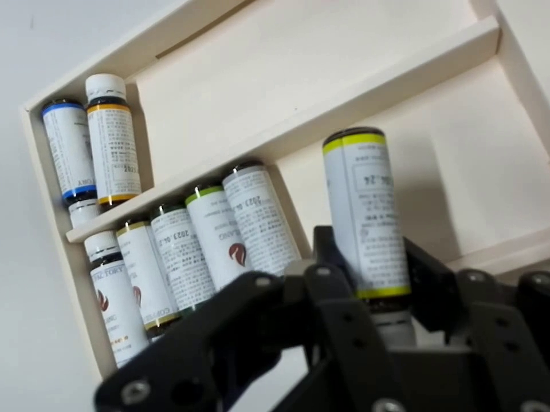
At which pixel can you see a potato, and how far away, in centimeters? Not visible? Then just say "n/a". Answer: n/a
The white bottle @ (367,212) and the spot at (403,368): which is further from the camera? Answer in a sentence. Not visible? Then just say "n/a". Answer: It would be the white bottle @ (367,212).
